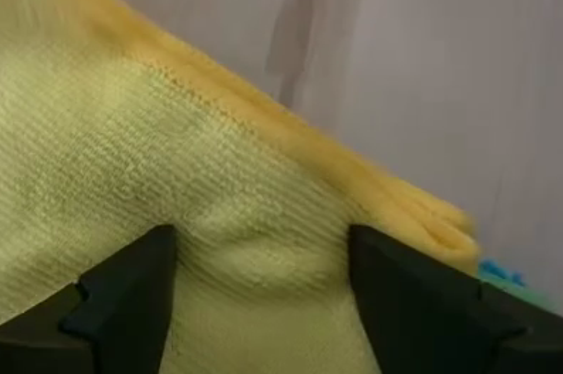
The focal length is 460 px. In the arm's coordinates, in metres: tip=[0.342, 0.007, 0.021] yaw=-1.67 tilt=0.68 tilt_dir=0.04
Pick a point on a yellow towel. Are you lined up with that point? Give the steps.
Yellow towel: pixel (41, 132)
Going straight down, the gripper lands at: (263, 244)
Offset right in the image ~ -0.052 m
Offset up in the image ~ 0.026 m
Image right, in the arm's axes = (cos(yaw), sin(yaw)) = (cos(-1.67), sin(-1.67)) = (-0.099, -0.995)
Image up, in the arm's axes = (-sin(yaw), cos(yaw)) = (0.995, -0.099)
Move = offset right * image right + offset up * image up = -0.052 * (-0.099, -0.995) + 0.026 * (0.995, -0.099) = (0.031, 0.049) m
Goal = tip + move = (0.342, 0.007) + (0.031, 0.049) = (0.373, 0.056) m
Distance to move = sqrt(0.031**2 + 0.049**2) = 0.058 m
Lined up (within 0.02 m)? 0.058 >= 0.02, so no
